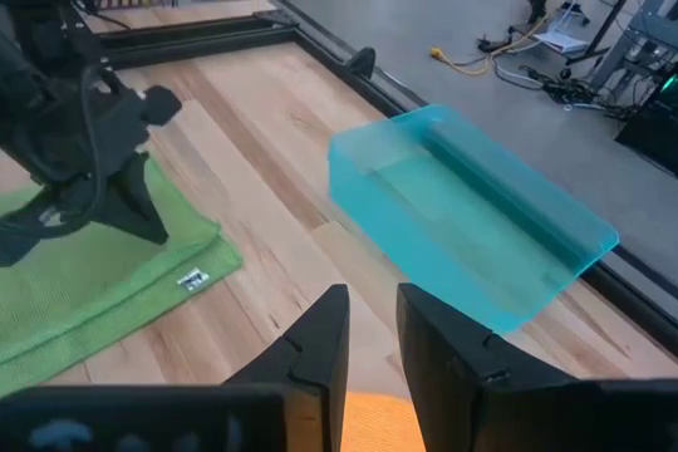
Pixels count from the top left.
Q: Would the small white care tag near (196, 276) remain out of reach after the fingertips travel 20cm straight toward it? Write 1 for yes and 0 for no.
A: 1
Q: In this image, should the gripper shift left or right to widen the gap between itself and the green towel near (23, 318)?
A: right
